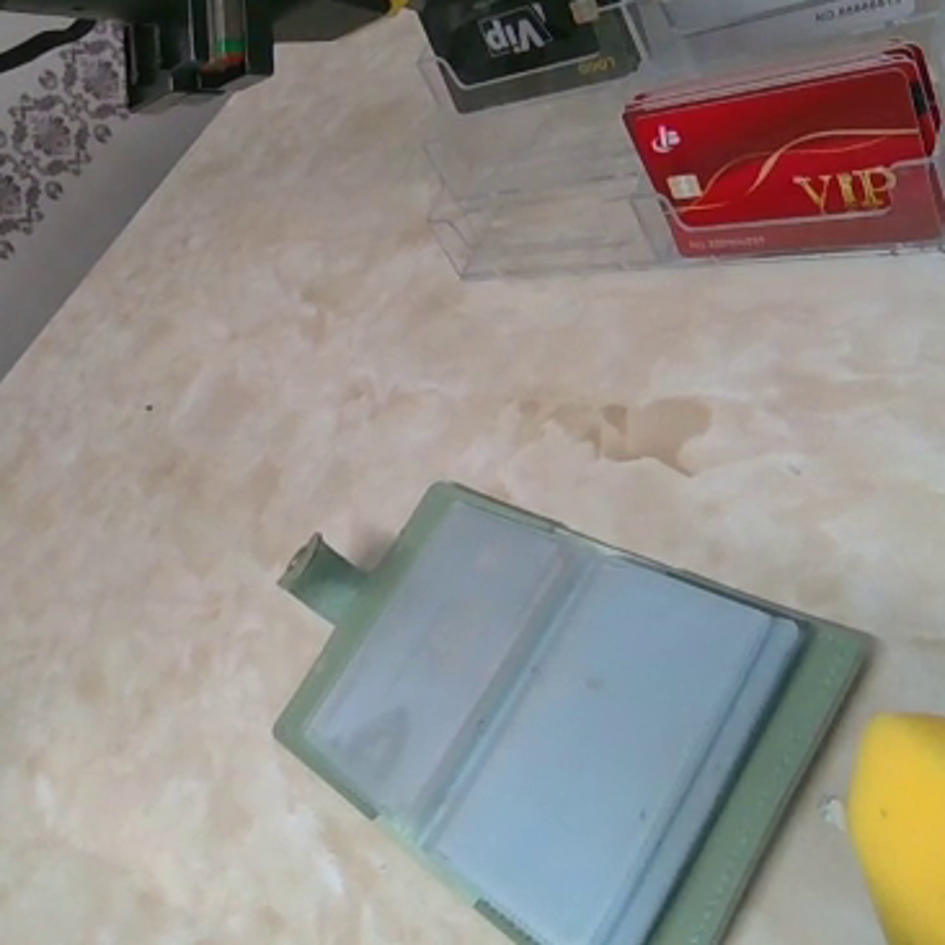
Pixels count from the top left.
> how far is the red credit card at pixel (801, 158) in front of gripper along the direction its pointing
Use m. Digits only.
0.238
> Need the left-right offset of the red credit card at pixel (801, 158) wrt the fingertips. Use m.
right by 0.139
